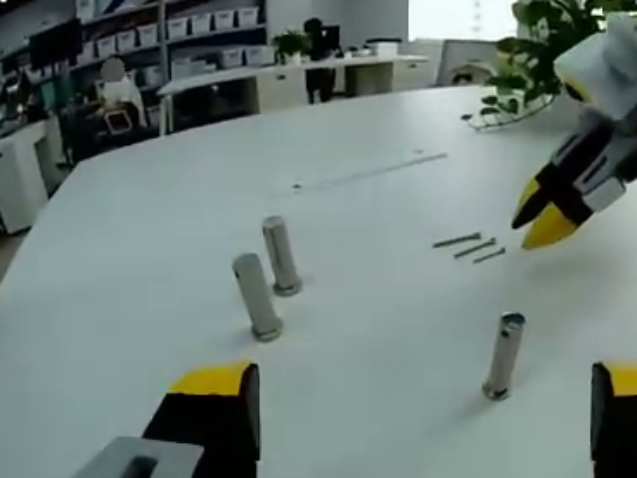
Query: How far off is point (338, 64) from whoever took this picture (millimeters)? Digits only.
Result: 3006
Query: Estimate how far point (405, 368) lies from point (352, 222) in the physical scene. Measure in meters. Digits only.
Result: 0.207
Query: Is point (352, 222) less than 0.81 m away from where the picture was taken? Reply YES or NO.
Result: YES
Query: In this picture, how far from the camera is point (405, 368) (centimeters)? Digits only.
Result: 22.6
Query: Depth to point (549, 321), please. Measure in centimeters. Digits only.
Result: 22.9
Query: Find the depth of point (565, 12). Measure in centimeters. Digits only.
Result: 56.7
